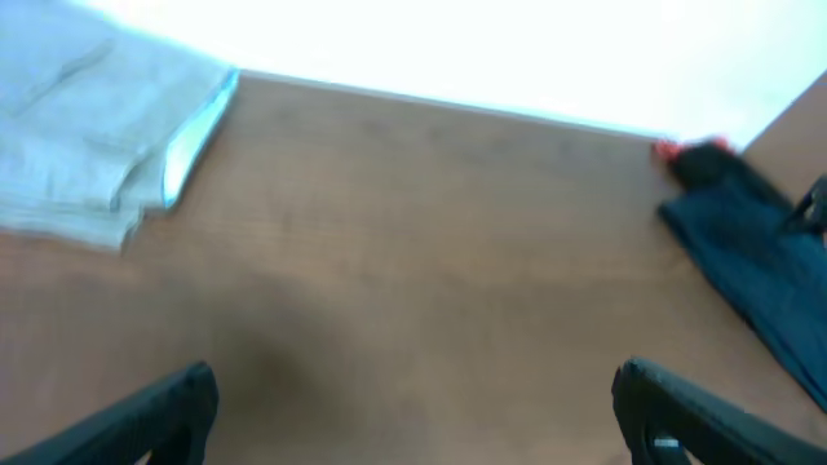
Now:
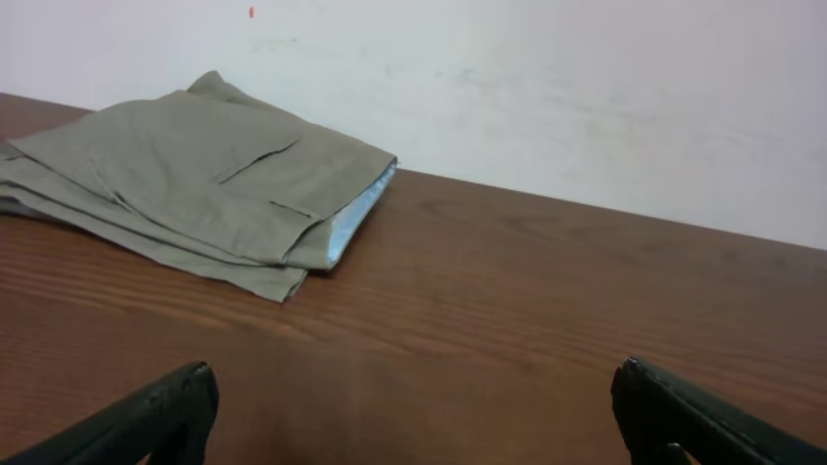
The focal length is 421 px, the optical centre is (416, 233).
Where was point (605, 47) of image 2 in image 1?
out of view
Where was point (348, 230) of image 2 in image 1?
[187, 158]
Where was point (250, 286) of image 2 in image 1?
[79, 234]
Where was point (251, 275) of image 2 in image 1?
[77, 223]
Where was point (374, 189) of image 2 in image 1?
[214, 104]
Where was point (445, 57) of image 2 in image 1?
out of view
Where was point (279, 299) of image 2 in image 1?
[116, 244]
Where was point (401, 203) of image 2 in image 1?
[251, 114]
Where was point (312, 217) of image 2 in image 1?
[137, 152]
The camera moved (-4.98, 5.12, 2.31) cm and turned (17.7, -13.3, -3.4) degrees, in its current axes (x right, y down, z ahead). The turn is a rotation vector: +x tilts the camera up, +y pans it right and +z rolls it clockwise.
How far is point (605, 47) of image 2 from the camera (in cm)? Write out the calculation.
In image 1: out of view, so can't triangulate
Estimated depth: about 52.0 cm
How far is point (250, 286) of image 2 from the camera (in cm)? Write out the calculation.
In image 1: (79, 234)
Lens distortion: small
Corrected for the turn = (79, 234) rotated by (-17.7, 13.3, 3.4) degrees = (204, 343)
Disparity in y = 343 - 286 = 57 px
Pixels from centre = 343 - 233 = 110 px
Depth = (focal length * move down - pixels from centre * move ahead) / disparity = (421 * 5.12 - 110 * 2.31) / 57 = (2155.52 - 254.1) / 57 = 1901.42 / 57 = 33.4 cm
